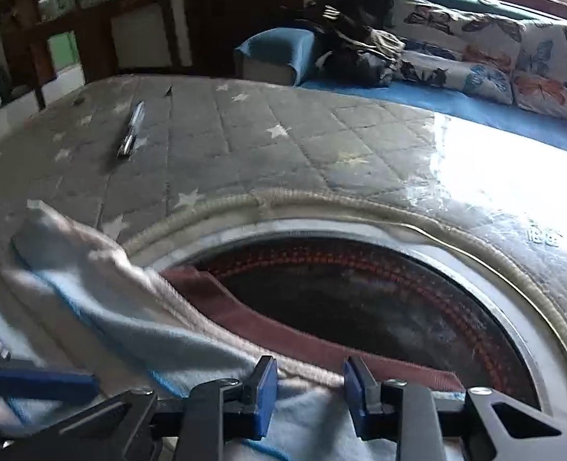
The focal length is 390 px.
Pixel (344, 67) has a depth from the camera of 1.306 metres.
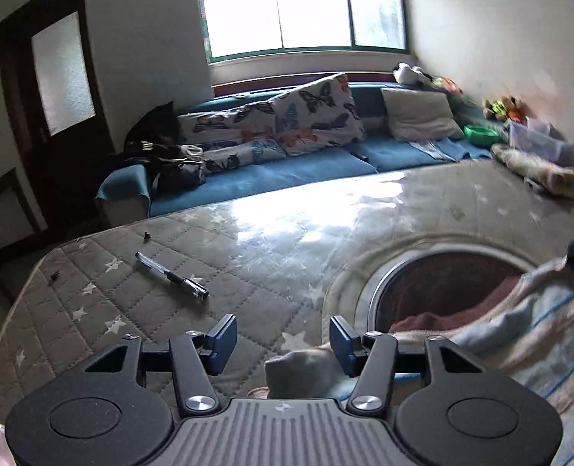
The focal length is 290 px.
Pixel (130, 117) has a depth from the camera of 1.646 metres.
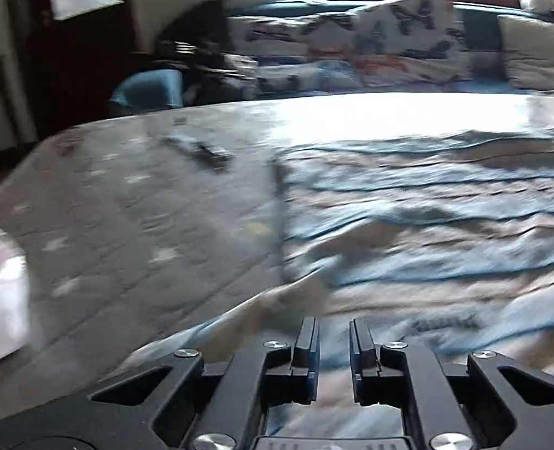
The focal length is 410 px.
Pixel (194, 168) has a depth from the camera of 0.427 metres.
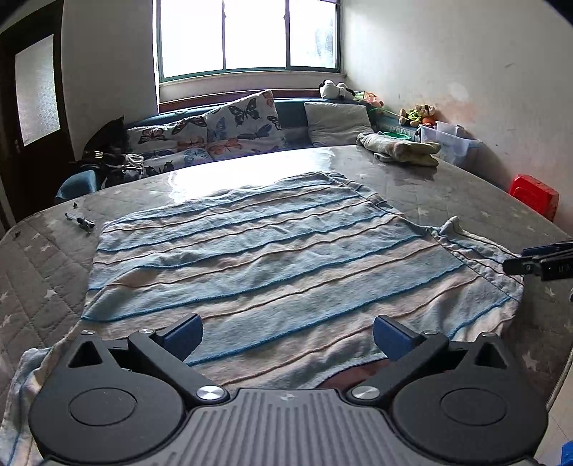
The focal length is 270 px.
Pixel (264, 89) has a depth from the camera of 2.409 metres.
